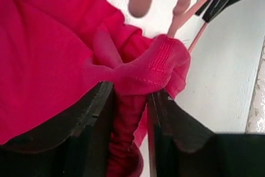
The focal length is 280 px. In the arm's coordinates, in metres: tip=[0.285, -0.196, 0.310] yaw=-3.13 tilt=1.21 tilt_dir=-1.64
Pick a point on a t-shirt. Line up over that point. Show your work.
T-shirt: at (22, 46)
Going straight down, the gripper lands at: (129, 89)
Gap right in the image ≈ -0.113 m
Gap up in the image ≈ 0.111 m
Image right, in the arm's axes = (cos(yaw), sin(yaw)) = (cos(-3.13), sin(-3.13)) = (-1.000, -0.012)
Image up, in the arm's axes = (-sin(yaw), cos(yaw)) = (0.012, -1.000)
Move = gap right × image right + gap up × image up = -0.113 × (-1.000, -0.012) + 0.111 × (0.012, -1.000) = (0.114, -0.110) m
Goal = tip + move = (0.285, -0.196) + (0.114, -0.110) = (0.399, -0.306) m
Length of the move = √(0.114² + (-0.110)²) = 0.158 m
Already lined up (within 0.02 m)? 0.158 ≥ 0.02, so no
